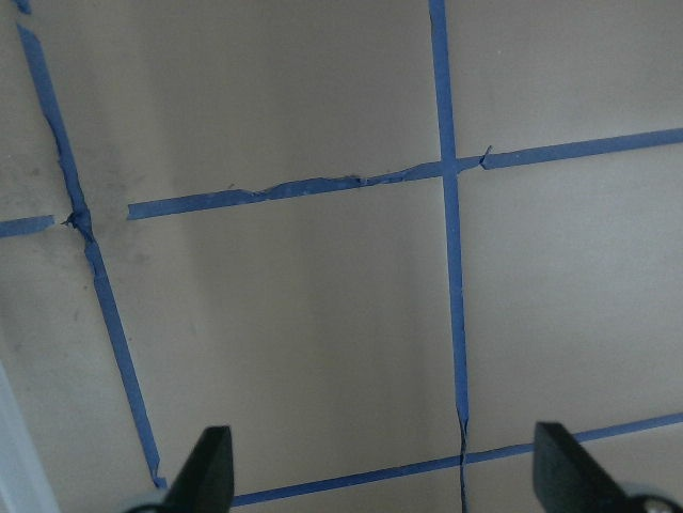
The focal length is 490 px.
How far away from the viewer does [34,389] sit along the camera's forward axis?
1.129 feet

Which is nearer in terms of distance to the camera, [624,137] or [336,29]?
[336,29]

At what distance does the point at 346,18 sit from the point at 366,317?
197 millimetres

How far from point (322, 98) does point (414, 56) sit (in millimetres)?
63

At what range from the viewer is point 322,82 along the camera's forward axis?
305mm

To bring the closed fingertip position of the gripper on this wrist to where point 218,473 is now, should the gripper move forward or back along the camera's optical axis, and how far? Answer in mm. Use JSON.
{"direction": "back", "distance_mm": 31}

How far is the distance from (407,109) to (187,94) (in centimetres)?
13.6

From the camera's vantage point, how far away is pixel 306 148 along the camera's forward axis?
31.6 cm

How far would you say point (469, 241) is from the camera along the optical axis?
34.7 cm

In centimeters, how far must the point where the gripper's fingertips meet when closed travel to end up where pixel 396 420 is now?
23.9

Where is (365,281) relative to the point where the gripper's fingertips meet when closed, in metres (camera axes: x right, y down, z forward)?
(0.002, -0.040, 0.188)

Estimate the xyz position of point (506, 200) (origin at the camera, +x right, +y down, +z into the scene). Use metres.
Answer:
(0.110, -0.036, 0.341)

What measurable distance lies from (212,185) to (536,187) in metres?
0.22

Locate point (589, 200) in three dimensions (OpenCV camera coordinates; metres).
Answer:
(0.171, -0.037, 0.348)

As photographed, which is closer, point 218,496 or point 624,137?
point 218,496

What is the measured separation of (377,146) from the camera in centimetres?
32.0

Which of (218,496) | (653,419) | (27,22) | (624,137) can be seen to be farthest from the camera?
(653,419)

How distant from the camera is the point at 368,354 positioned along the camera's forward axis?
366mm

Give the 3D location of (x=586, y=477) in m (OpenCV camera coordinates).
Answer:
(0.055, 0.052, 0.114)

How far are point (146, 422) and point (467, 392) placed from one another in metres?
0.24

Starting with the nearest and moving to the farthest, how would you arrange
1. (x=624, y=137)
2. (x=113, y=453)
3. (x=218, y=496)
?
(x=218, y=496)
(x=624, y=137)
(x=113, y=453)

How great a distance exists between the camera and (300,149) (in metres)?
0.32

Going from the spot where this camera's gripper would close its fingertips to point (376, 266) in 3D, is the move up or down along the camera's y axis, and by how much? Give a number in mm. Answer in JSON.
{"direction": "up", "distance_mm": 51}

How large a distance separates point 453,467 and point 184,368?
231 millimetres

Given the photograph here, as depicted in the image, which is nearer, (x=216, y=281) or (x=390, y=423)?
(x=216, y=281)

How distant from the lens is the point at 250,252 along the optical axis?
0.33 meters

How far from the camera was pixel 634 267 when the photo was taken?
1.209 feet
